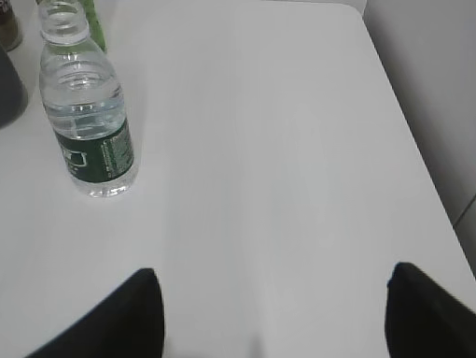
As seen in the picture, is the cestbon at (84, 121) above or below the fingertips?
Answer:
Above.
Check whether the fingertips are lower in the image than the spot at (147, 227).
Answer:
Yes.
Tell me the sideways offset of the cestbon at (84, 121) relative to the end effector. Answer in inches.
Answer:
Left: 5.6 in.
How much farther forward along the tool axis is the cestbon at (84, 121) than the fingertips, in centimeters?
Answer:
24.6 cm.
